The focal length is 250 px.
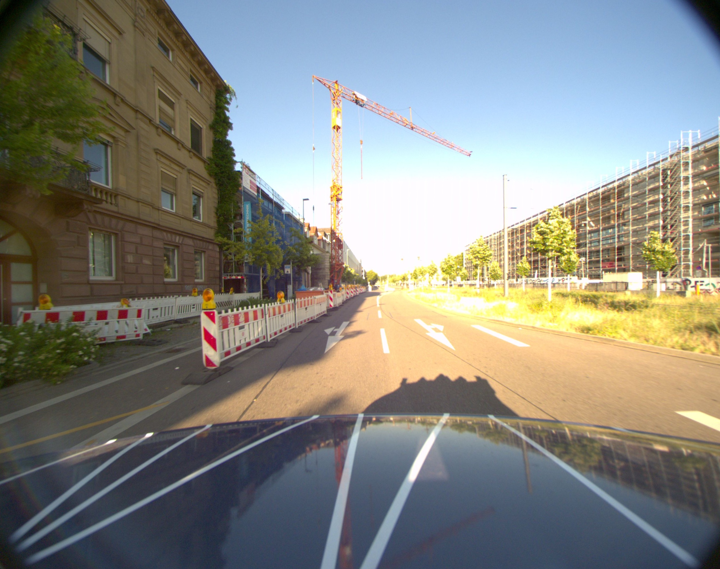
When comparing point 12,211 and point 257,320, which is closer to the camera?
point 257,320

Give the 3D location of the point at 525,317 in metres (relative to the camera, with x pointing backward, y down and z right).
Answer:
(-9.36, 1.13, 6.10)

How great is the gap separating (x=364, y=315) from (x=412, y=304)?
659 centimetres

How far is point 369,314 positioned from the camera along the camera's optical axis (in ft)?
45.8

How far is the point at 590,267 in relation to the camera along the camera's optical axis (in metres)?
53.6

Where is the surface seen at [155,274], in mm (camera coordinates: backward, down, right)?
(-11827, -597, -9624)

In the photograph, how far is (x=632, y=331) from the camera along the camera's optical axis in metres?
6.75

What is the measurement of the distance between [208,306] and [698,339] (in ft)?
53.5

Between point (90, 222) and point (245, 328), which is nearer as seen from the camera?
point (245, 328)

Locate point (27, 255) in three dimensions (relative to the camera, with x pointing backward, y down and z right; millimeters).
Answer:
(-7979, -1001, -10553)

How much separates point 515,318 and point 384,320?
200 inches

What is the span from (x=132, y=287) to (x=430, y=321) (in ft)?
41.5

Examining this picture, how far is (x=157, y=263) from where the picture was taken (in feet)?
39.4

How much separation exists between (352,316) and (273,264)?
5703 mm

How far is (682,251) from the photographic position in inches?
1409

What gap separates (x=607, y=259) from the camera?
48874 mm

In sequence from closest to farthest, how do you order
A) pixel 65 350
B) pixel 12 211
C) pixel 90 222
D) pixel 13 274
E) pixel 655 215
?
pixel 65 350 → pixel 12 211 → pixel 13 274 → pixel 90 222 → pixel 655 215

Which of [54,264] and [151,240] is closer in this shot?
[54,264]

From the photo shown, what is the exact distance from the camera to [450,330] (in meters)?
8.68

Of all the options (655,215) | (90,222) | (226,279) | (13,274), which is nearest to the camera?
(13,274)

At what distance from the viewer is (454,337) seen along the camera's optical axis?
7.48m

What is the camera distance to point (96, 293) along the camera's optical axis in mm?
9266

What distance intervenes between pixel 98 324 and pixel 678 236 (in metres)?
62.0
